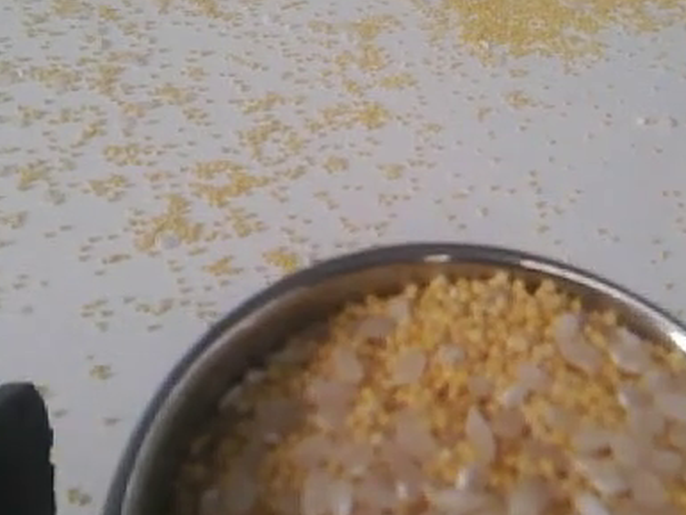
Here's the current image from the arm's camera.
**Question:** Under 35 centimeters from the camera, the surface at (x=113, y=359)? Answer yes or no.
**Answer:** yes

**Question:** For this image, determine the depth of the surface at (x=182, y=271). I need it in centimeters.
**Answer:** 19.7 centimeters

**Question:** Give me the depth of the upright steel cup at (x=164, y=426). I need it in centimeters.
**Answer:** 9.0 centimeters

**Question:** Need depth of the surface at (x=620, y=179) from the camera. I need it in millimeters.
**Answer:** 230 millimeters

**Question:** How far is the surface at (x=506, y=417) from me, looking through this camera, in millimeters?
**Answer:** 92 millimeters

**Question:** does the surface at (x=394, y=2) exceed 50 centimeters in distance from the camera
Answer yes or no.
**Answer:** no

